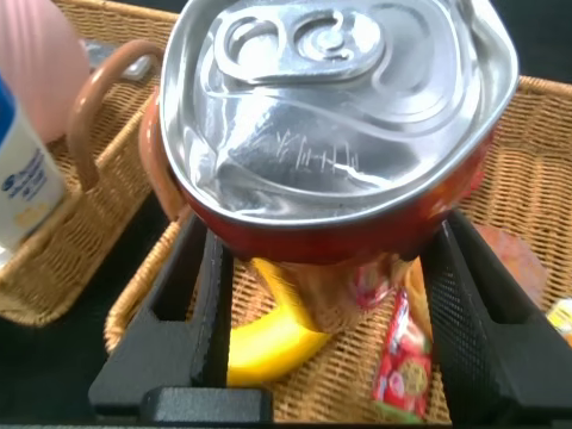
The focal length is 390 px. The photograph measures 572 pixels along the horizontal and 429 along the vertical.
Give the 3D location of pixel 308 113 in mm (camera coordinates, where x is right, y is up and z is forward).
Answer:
(5, 21, 81)

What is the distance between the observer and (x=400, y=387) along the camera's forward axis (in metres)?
0.22

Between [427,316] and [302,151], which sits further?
[427,316]

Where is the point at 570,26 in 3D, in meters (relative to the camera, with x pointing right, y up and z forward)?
(0.317, 0.210, 0.421)

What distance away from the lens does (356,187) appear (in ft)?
0.25

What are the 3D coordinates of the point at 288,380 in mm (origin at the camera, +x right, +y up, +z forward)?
(2, -107, 247)

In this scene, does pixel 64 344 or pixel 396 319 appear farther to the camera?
pixel 64 344

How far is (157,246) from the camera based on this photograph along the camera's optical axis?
0.24 metres

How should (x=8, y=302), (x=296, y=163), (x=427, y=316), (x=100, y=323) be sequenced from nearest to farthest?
(x=296, y=163) → (x=427, y=316) → (x=8, y=302) → (x=100, y=323)

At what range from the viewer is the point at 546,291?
0.866 ft

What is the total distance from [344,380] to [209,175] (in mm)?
206

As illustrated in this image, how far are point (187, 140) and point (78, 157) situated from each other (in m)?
0.20

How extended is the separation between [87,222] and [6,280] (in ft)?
0.22

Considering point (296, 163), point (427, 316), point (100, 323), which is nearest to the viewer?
point (296, 163)

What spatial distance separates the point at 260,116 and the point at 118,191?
0.864 feet

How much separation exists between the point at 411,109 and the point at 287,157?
2.8cm

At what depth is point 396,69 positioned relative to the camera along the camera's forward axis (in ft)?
0.27

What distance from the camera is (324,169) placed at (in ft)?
0.25

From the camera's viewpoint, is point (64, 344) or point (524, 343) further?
point (64, 344)

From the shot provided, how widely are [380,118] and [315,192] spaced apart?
2.1cm

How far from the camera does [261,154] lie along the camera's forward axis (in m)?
0.08

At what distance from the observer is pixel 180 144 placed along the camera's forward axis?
87 millimetres

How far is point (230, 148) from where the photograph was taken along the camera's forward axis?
0.271 feet
